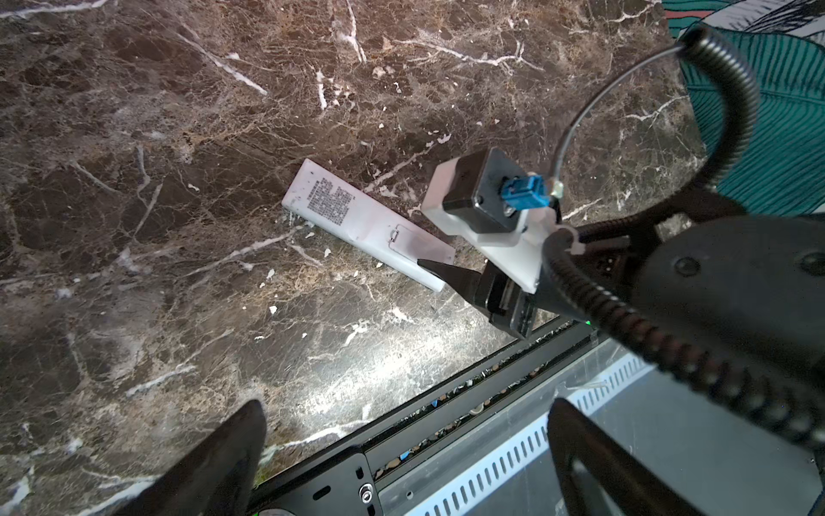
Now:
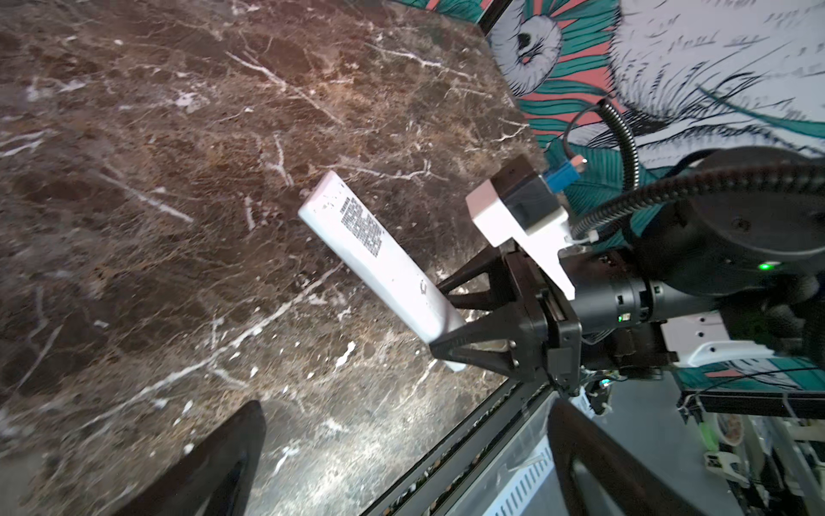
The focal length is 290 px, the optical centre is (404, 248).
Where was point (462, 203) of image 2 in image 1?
[556, 101]
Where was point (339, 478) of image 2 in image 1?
[402, 360]
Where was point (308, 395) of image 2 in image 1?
[377, 283]
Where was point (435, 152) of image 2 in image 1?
[531, 31]
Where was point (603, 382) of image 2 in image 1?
hidden
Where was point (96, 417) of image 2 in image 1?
[198, 269]
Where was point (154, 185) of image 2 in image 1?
[228, 50]
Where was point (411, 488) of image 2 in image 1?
[468, 383]
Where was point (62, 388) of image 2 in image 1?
[168, 240]
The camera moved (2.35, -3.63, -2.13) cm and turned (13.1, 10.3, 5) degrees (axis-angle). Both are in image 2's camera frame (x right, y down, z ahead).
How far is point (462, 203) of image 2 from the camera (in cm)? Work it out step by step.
Match in image 1: (556, 101)
Lens distortion: small, but non-square pixels can throw off triangulation
Depth by eye ≈ 51.4 cm
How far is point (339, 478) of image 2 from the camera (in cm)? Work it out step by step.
Match in image 1: (402, 360)
Lens distortion: small, but non-square pixels can throw off triangulation
Depth by eye ≈ 29.1 cm
